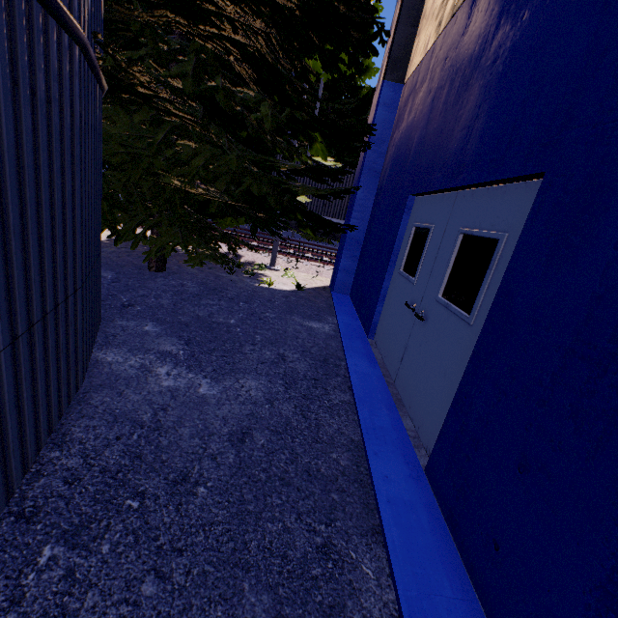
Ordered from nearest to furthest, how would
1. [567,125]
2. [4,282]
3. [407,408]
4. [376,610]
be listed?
1. [4,282]
2. [376,610]
3. [567,125]
4. [407,408]

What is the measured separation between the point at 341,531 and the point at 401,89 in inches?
328

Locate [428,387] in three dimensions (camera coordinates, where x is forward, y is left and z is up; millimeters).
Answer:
(3201, -1235, -815)

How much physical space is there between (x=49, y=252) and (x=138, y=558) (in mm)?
1945

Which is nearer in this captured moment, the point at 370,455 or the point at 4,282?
the point at 4,282

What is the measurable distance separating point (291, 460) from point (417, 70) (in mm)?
7151

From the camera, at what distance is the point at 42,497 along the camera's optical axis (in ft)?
6.27

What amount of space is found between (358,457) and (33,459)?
245cm

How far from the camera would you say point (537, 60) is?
233 centimetres

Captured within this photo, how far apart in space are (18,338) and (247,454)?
5.73ft

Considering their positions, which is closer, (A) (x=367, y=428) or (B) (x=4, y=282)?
(B) (x=4, y=282)

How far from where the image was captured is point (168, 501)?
6.73 feet

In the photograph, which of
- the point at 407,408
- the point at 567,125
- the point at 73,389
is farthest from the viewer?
the point at 407,408

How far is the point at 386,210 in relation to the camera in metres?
6.15

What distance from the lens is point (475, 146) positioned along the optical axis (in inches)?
119

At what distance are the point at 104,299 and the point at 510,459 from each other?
18.0 feet

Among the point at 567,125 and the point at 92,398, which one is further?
the point at 92,398

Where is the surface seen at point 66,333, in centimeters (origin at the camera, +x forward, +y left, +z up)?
(244, 192, -19)

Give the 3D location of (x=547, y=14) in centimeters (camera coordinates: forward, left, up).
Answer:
(233, -179, 222)

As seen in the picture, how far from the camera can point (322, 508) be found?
2.24 m

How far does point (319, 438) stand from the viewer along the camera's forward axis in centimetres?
292

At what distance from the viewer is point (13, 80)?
1495 millimetres

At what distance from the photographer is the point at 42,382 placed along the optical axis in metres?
2.12
